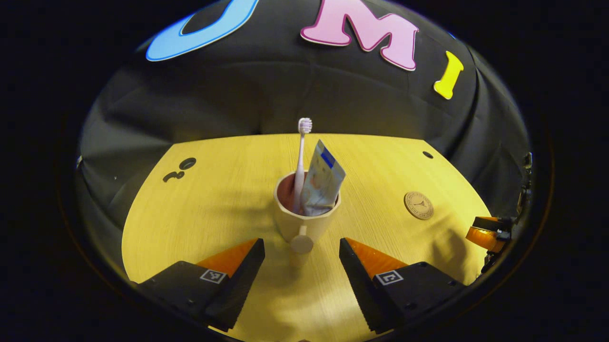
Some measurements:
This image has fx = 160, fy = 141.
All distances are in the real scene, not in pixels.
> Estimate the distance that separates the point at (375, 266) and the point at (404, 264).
about 0.9 inches
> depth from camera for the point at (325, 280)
about 6.2 inches
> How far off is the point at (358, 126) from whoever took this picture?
about 17.7 inches
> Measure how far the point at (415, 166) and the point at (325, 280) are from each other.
about 18.1 inches
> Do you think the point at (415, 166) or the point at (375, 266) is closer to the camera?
the point at (375, 266)
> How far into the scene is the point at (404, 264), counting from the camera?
about 3.0 inches
